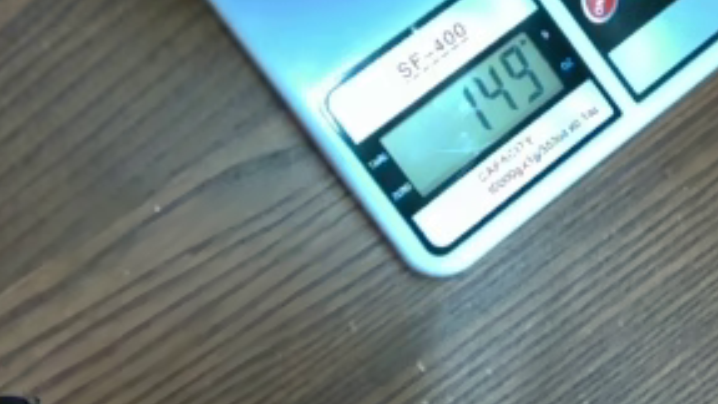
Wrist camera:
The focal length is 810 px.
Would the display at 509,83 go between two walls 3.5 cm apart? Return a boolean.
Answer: True
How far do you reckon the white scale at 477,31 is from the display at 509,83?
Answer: 1.7 cm
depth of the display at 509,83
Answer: 22.8 cm
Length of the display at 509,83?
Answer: 5.2 cm
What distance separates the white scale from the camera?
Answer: 22.7 cm
